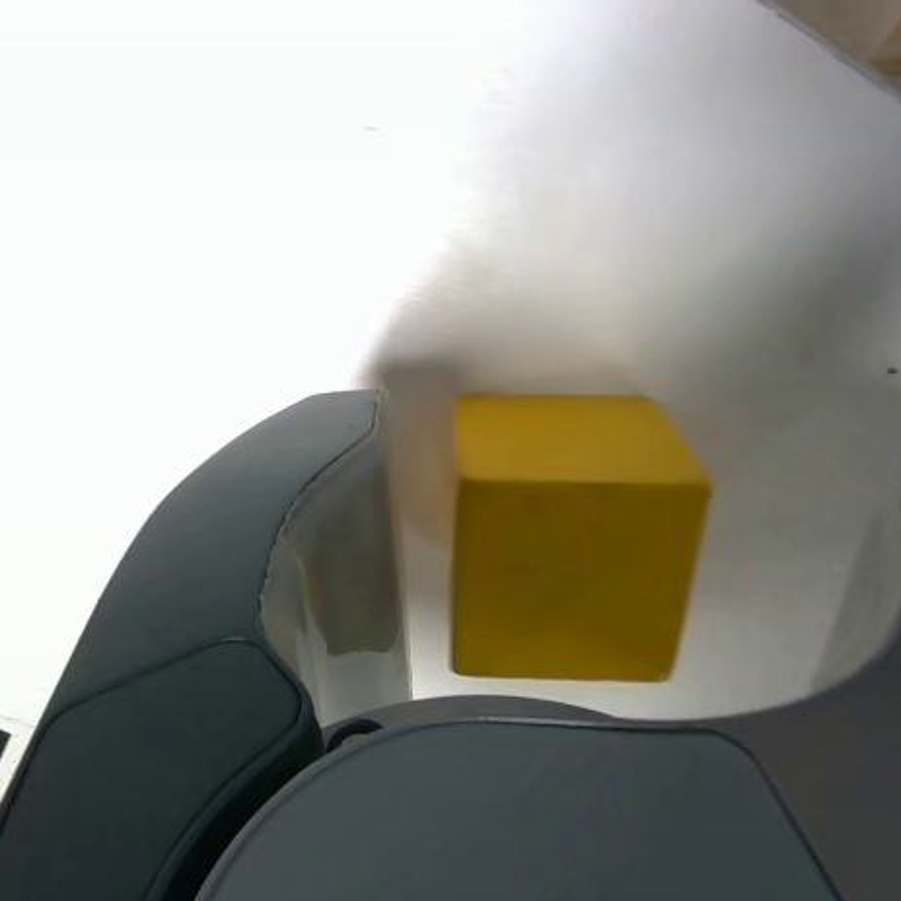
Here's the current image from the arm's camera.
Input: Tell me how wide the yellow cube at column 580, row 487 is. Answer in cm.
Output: 3.9 cm.
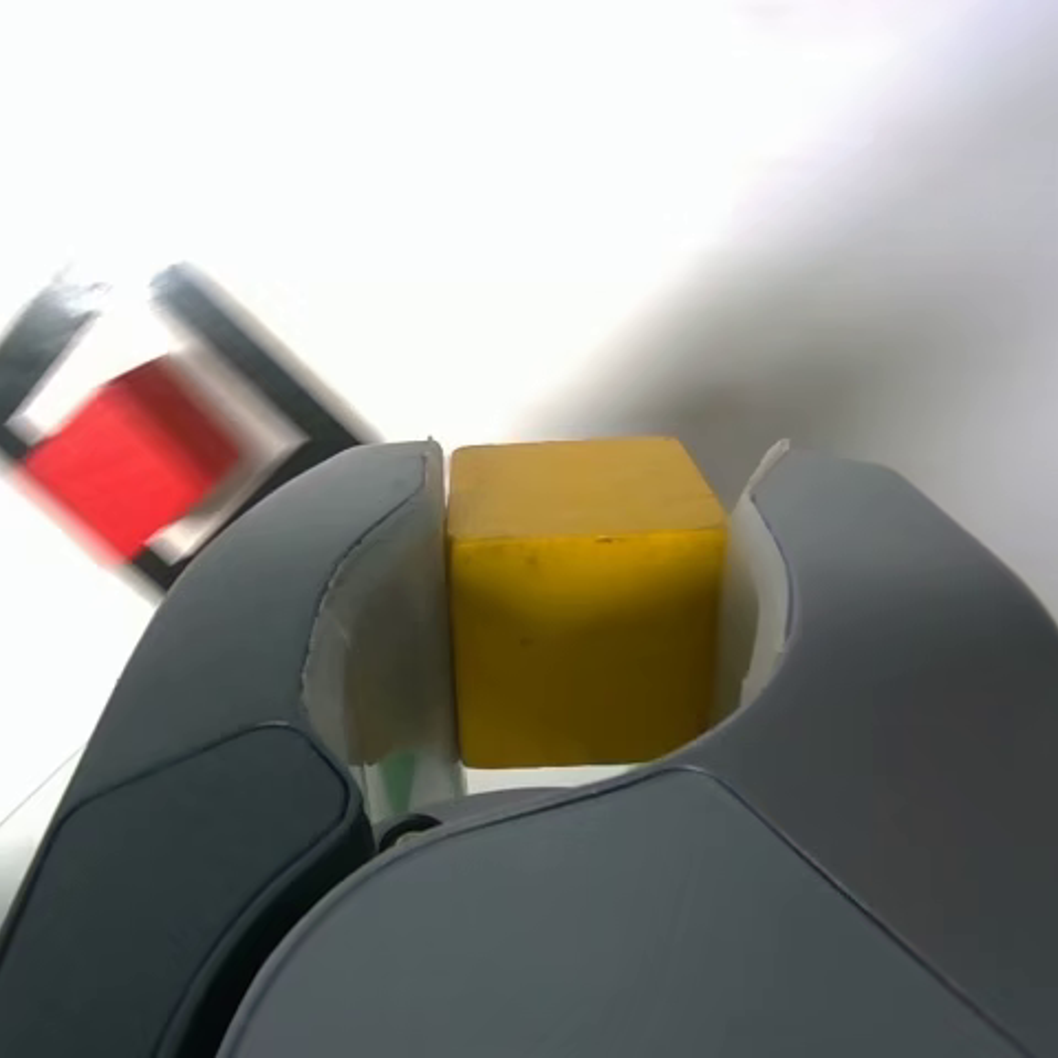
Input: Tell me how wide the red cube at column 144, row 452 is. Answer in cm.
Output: 5.2 cm.
